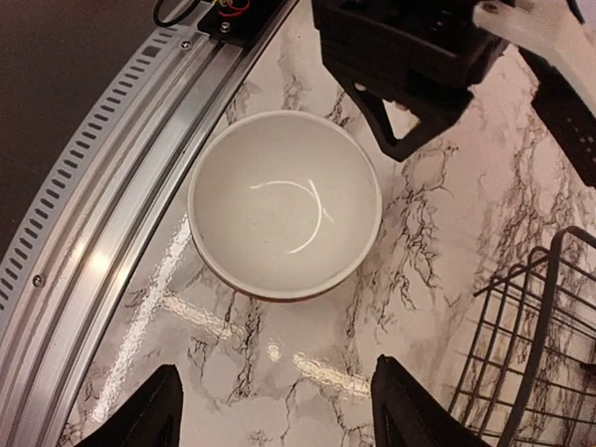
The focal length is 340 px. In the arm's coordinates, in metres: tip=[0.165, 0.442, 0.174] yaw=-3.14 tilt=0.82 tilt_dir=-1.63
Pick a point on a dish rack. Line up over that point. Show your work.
Dish rack: at (526, 388)
Spot straight below the gripper: (259, 349)
Error right in the picture ≈ 0.143 m
Error up in the picture ≈ -0.032 m
Picture right, in the arm's axes = (cos(yaw), sin(yaw)) = (cos(-3.14), sin(-3.14)) = (-1.000, -0.002)
Picture up, in the arm's axes = (-sin(yaw), cos(yaw)) = (0.002, -1.000)
Move = error right × picture right + error up × picture up = 0.143 × (-1.000, -0.002) + (-0.032) × (0.002, -1.000) = (-0.143, 0.032) m
Target = tip + move = (0.165, 0.442) + (-0.143, 0.032) = (0.022, 0.474) m
Distance to move = √((-0.143)² + 0.032²) = 0.147 m
Lined up before moving (within 0.02 m)? 0.147 ≥ 0.02, so no
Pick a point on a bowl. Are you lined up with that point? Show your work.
Bowl: at (285, 192)
Spot straight below the gripper: (259, 349)
Error right in the picture ≈ 0.016 m
Error up in the picture ≈ 0.108 m
Picture right, in the arm's axes = (cos(yaw), sin(yaw)) = (cos(-3.14), sin(-3.14)) = (-1.000, -0.002)
Picture up, in the arm's axes = (-sin(yaw), cos(yaw)) = (0.002, -1.000)
Move = error right × picture right + error up × picture up = 0.016 × (-1.000, -0.002) + 0.108 × (0.002, -1.000) = (-0.016, -0.108) m
Target = tip + move = (0.165, 0.442) + (-0.016, -0.108) = (0.149, 0.334) m
Distance to move = √((-0.016)² + (-0.108)²) = 0.109 m
Lined up (within 0.02 m)? 0.109 ≥ 0.02, so no
